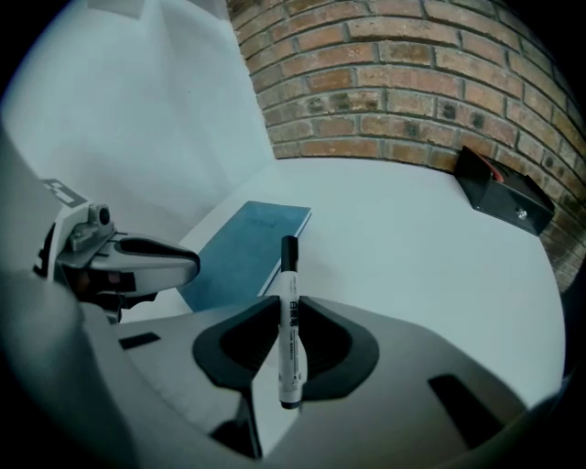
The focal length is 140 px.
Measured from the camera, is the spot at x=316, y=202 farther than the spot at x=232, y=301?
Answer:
yep
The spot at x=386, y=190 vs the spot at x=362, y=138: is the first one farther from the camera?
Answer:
nope
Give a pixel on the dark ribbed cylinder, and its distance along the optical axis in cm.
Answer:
no dark ribbed cylinder in this image
